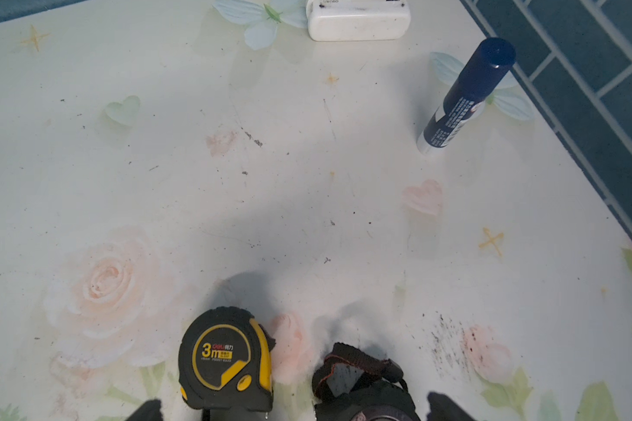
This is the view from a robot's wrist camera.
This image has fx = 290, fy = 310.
- Determine the physical width of the blue tube. Report lengths in centimetres. Digits only.
= 2.4
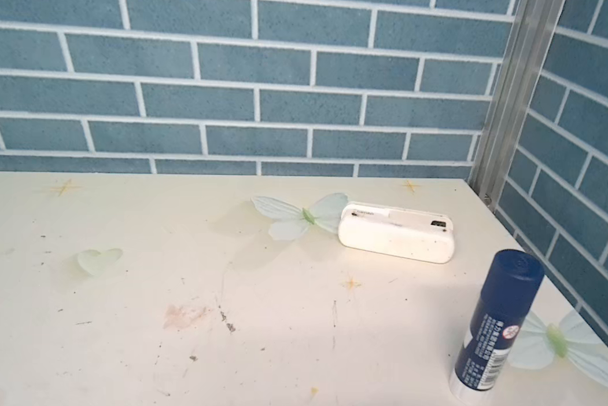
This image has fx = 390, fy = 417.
- Determine the physical width of the white case. Report lengths in centimetres. Digits only.
= 4.3
